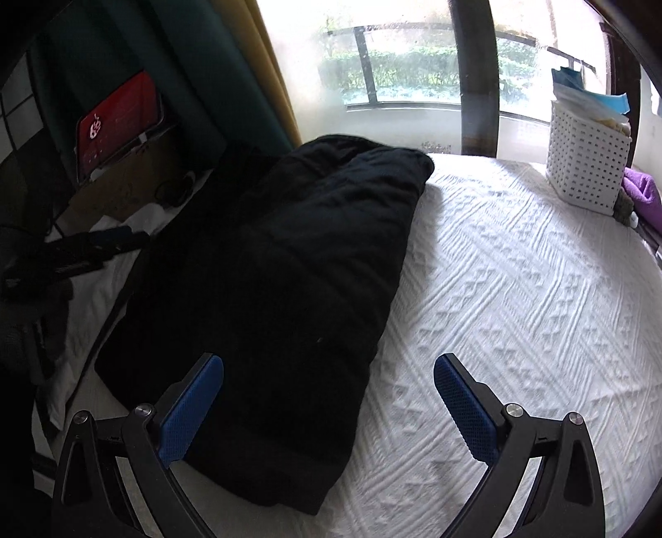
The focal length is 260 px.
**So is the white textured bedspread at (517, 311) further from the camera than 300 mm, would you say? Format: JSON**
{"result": false}

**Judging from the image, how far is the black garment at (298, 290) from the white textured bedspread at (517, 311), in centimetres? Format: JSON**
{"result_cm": 16.0}

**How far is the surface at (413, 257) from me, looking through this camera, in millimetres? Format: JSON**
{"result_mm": 208}

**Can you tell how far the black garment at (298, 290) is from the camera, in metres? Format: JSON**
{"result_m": 0.158}

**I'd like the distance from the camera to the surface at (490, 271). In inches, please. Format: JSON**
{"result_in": 7.0}

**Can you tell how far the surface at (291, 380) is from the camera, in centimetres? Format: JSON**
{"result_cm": 13.6}

